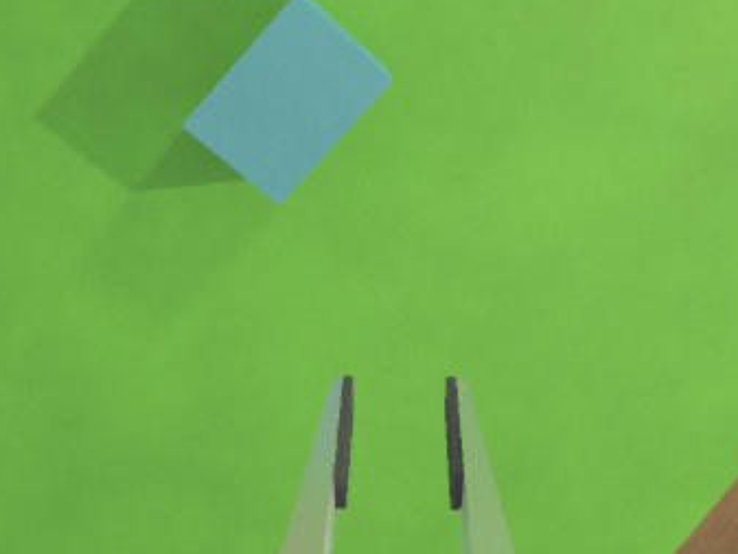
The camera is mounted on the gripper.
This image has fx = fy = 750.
Need depth of the block located at (287,97) from the camera. Report lengths in cm.
22.3cm
Could you estimate how far the spot at pixel (180,20) is from the camera in cm?
24.6cm
How much distance lies between the spot at pixel (152,301) and the block located at (287,97), point to point in cm?
10.3cm
Is the spot at pixel (174,439) more in the foreground than the spot at pixel (301,132)?
no
Checking: how far is the spot at pixel (627,49) from the spot at pixel (612,145) in cm?
3.5cm
Which is the more distant of the spot at pixel (627,49) and the spot at pixel (84,467)?
the spot at pixel (84,467)
camera to the spot at pixel (152,301) distance pls
Report lengths in cm.
28.5cm
